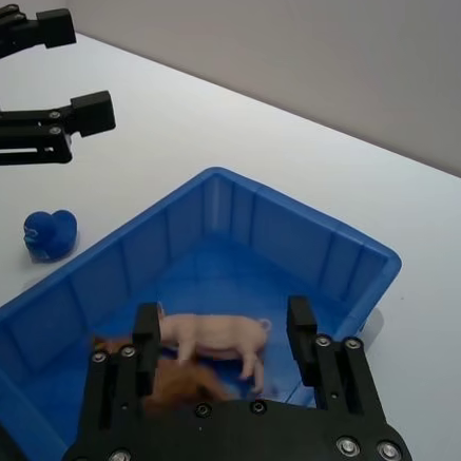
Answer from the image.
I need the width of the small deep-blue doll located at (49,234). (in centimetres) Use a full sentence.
To fit around the small deep-blue doll located at (49,234), the fingers should spread 4.6 cm.
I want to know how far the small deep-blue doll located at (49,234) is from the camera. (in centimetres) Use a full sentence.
Along the camera's viewing axis, the small deep-blue doll located at (49,234) is 36.7 cm out.
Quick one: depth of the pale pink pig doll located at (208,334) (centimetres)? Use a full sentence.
The scene depth at the pale pink pig doll located at (208,334) is 29.1 cm.
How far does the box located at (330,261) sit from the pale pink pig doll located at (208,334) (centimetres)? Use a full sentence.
Taking depth into account, the pale pink pig doll located at (208,334) and the box located at (330,261) are 11.5 cm apart.
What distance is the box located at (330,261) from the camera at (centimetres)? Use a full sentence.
The z-distance from the camera to the box located at (330,261) is 33.1 cm.
